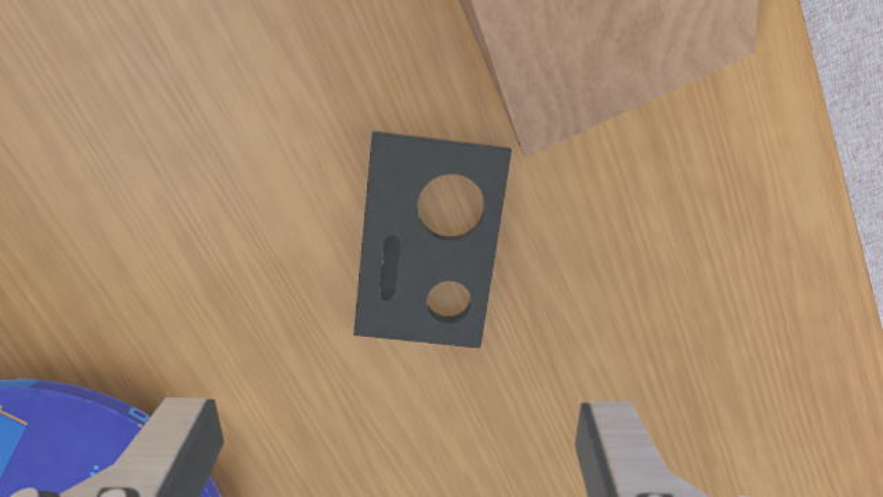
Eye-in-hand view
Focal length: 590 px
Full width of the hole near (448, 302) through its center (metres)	0.022 m
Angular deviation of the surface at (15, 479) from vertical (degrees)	90°
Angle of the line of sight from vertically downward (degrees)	16°
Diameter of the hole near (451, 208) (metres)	0.031 m
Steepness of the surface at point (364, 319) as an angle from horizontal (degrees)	0°
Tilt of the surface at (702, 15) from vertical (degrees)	58°
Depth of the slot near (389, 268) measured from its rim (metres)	0.003 m
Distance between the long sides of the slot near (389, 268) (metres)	0.007 m
